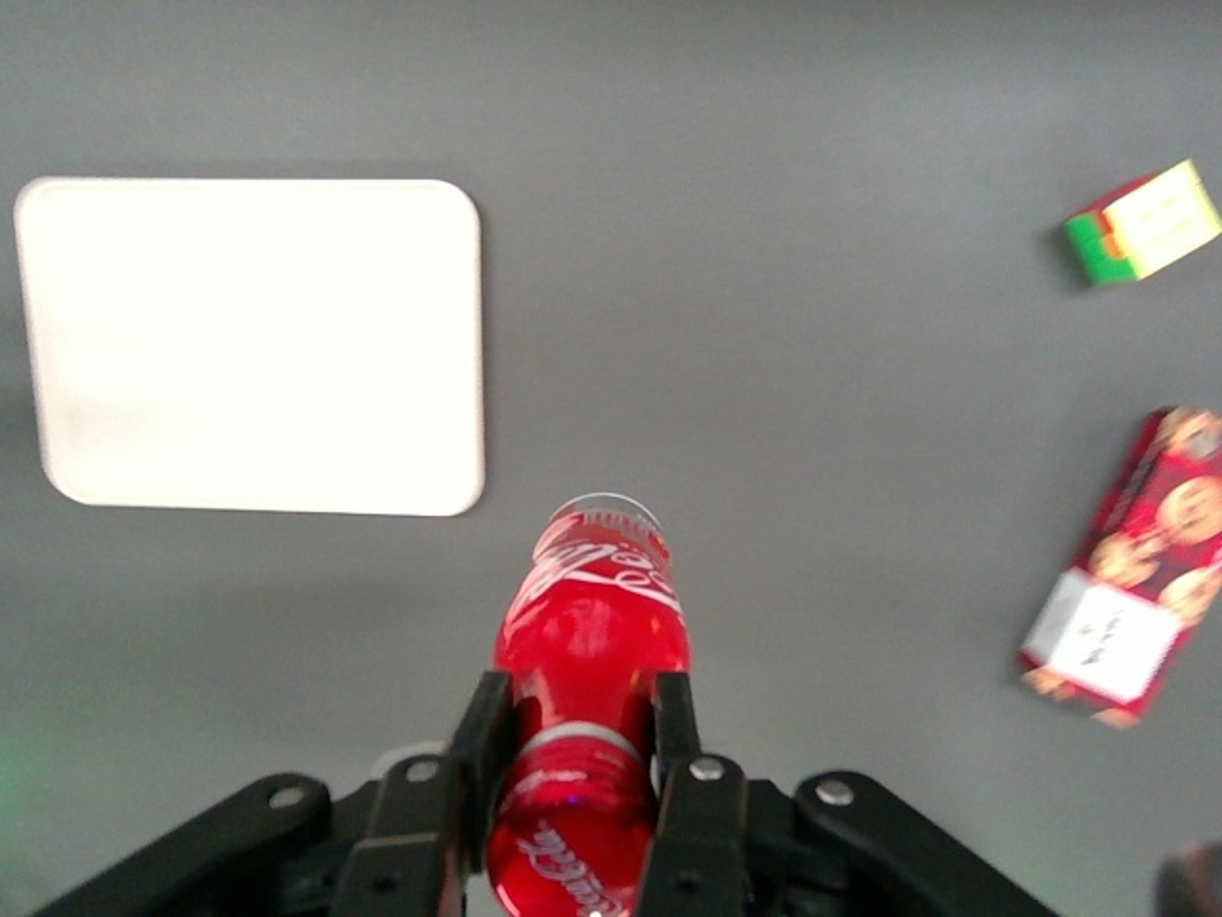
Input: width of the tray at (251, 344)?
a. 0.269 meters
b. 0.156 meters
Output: a
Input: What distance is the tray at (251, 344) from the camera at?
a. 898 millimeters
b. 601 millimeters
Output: b
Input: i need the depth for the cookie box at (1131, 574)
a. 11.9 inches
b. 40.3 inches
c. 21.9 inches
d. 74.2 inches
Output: c
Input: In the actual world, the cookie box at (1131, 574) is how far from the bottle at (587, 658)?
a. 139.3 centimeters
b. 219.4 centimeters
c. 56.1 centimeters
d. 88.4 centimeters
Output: c
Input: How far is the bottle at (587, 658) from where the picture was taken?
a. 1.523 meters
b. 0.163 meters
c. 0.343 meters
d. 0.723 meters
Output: b
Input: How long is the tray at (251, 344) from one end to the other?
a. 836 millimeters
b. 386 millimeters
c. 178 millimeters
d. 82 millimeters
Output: b
